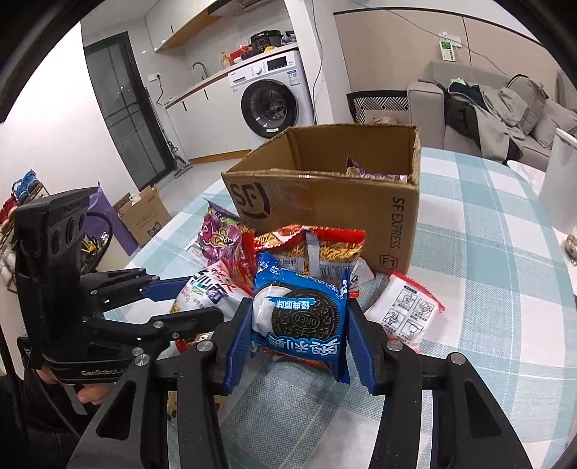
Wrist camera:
(1) Which of the two, the surface at column 222, row 169 or the surface at column 220, row 289, is further from the camera?
Solution: The surface at column 222, row 169
(2) Which of the two, the surface at column 199, row 105 or the surface at column 180, row 339, is further from the camera?
Solution: The surface at column 199, row 105
(3) Which of the two, the surface at column 485, row 284 or the surface at column 247, row 137, is further from the camera?
Solution: The surface at column 247, row 137
(4) does the surface at column 326, row 145 exceed 50 centimeters in distance from the camera
Write 1 for yes and 0 for no.
Solution: 0
(5) How far from the surface at column 222, row 169 is the surface at column 220, row 289?
Solution: About 220.9 centimeters
